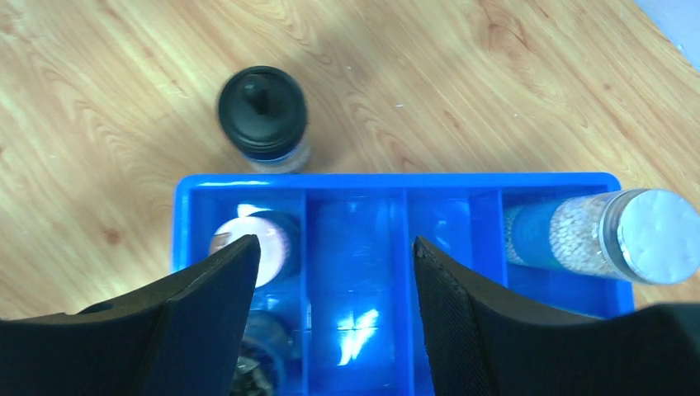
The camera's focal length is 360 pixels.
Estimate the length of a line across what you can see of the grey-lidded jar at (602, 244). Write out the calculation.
Actual size ≈ 5.4 cm
Endpoints: (602, 194), (602, 275)
Size in the image = 275 - 194 = 81 px
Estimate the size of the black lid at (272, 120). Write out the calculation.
Actual size ≈ 6.2 cm
Endpoints: (231, 79), (296, 144)
Size in the image = sqrt((296 - 231)^2 + (144 - 79)^2) = 92 px
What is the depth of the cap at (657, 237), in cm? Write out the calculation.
Actual size ≈ 5.6 cm
Endpoints: (657, 189), (657, 284)
Size in the image = 284 - 189 = 95 px
Depth = focal length * actual size / size in the image = 360 * 5.6 / 95 = 21.2 cm
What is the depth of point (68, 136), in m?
0.334
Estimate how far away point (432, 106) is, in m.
0.368
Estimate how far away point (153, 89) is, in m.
0.345
